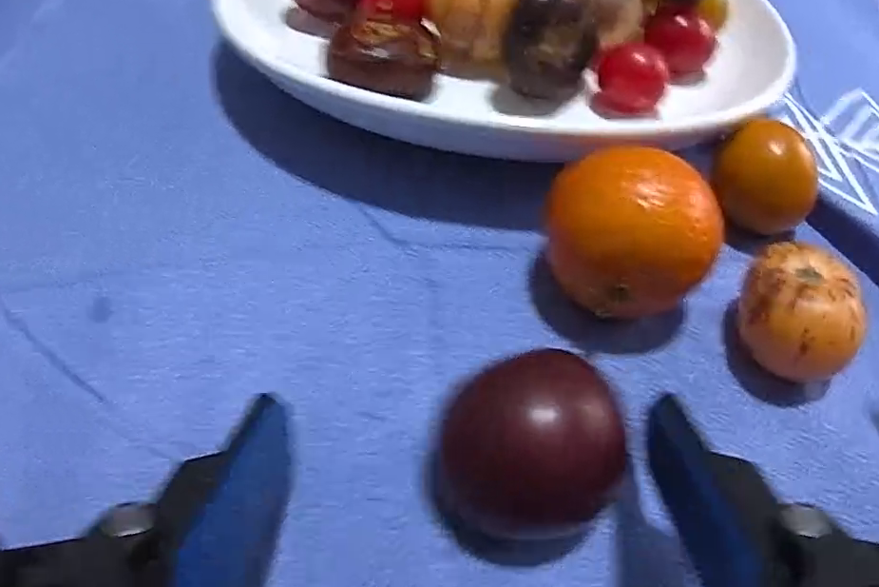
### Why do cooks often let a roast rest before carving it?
Resting helps the meat hold on to its juices, so less runs out when it's cut.

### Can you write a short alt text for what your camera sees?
A robot gripper reaches toward round fruits on a blue cloth, with a white plate of more produce behind them.

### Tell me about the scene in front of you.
I'm looking down at a blue cloth with several round fruits on it, including a dark maroon one close to my gripper and some orange ones to the right. Behind them is a white plate holding more small fruits in red, brown and orange. The two fingers of my gripper show at the bottom of the view.

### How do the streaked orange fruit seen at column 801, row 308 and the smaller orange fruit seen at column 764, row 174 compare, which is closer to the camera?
Between the streaked orange fruit seen at column 801, row 308 and the smaller orange fruit seen at column 764, row 174, the one closer to the camera is the streaked orange fruit.

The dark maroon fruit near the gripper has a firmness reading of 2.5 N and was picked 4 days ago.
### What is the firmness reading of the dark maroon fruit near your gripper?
Its firmness reading is 2.5 N.

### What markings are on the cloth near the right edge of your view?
White angular lines

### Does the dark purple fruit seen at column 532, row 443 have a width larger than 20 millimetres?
Yes

